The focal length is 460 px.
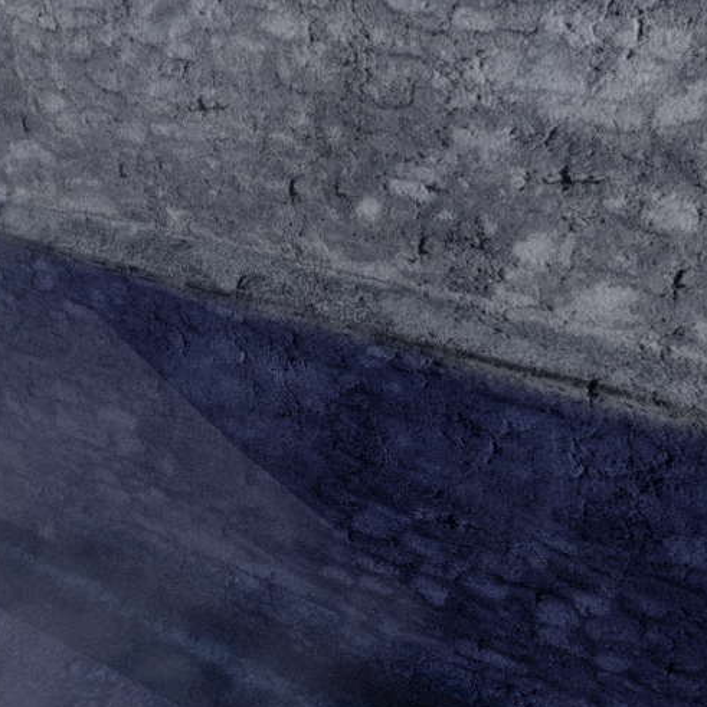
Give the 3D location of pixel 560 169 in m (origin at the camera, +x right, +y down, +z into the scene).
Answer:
(0.78, -0.68, 1.70)

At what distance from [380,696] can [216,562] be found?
1304mm

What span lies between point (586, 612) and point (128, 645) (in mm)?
2736

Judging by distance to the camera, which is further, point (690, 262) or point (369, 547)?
point (369, 547)

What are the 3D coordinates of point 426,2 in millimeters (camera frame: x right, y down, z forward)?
(272, -1278, 1714)

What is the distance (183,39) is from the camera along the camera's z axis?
2.11 metres

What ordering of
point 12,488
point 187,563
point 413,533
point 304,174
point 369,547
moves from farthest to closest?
point 12,488
point 187,563
point 369,547
point 413,533
point 304,174

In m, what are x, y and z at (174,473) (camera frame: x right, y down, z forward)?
(-1.07, 0.73, 2.82)

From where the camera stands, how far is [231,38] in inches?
79.9

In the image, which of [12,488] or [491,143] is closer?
[491,143]

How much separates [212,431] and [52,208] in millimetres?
1527

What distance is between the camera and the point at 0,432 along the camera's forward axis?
3360 mm

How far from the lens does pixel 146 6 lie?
6.99ft

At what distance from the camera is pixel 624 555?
6.25 feet

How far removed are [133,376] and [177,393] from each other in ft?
0.99

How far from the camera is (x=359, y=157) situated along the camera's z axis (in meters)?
1.97

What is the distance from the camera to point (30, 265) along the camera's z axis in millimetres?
2660

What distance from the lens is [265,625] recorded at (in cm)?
288

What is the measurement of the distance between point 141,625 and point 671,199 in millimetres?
3732

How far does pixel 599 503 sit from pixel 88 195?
2950 mm

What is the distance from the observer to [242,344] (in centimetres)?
229

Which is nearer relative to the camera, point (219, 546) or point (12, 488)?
point (219, 546)

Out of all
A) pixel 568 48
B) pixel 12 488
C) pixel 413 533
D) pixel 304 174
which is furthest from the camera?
pixel 12 488
